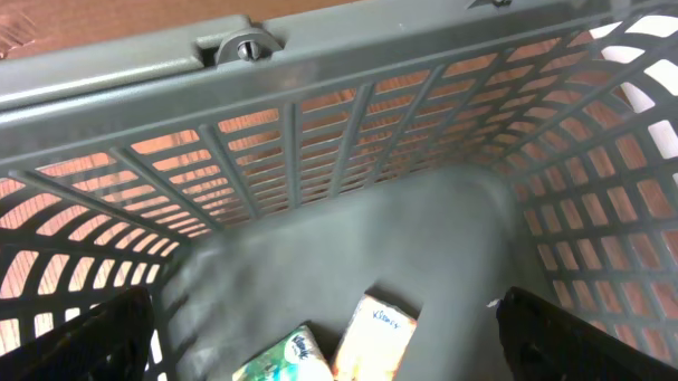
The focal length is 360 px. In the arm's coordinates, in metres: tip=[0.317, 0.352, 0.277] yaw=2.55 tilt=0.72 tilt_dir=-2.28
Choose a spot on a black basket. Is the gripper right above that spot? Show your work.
Black basket: pixel (297, 146)
Spot straight below the gripper: (292, 283)
Offset right in the picture ≈ -0.004 m
Offset up in the picture ≈ 0.078 m
Picture right, in the arm's axes = (cos(yaw), sin(yaw)) = (cos(2.55), sin(2.55)) = (-0.830, 0.558)
Picture up, in the arm's axes = (-sin(yaw), cos(yaw)) = (-0.558, -0.830)
Move = offset right × picture right + offset up × picture up = -0.004 × (-0.830, 0.558) + 0.078 × (-0.558, -0.830) = (-0.040, -0.067) m
New position = tip + move = (0.317, 0.352) + (-0.040, -0.067) = (0.277, 0.285) m
Distance to move = √((-0.040)² + (-0.067)²) = 0.078 m
Lined up (within 0.02 m)? 0.078 ≥ 0.02, so no
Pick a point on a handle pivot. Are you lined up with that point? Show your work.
Handle pivot: pixel (238, 47)
Spot straight below the gripper: (292, 283)
Offset right in the picture ≈ -0.027 m
Offset up in the picture ≈ 0.080 m
Picture right, in the arm's axes = (cos(yaw), sin(yaw)) = (cos(2.55), sin(2.55)) = (-0.830, 0.558)
Picture up, in the arm's axes = (-sin(yaw), cos(yaw)) = (-0.558, -0.830)
Move = offset right × picture right + offset up × picture up = -0.027 × (-0.830, 0.558) + 0.080 × (-0.558, -0.830) = (-0.022, -0.081) m
New position = tip + move = (0.317, 0.352) + (-0.022, -0.081) = (0.295, 0.271) m
Distance to move = √((-0.022)² + (-0.081)²) = 0.084 m
Lined up (within 0.02 m)? 0.084 ≥ 0.02, so no
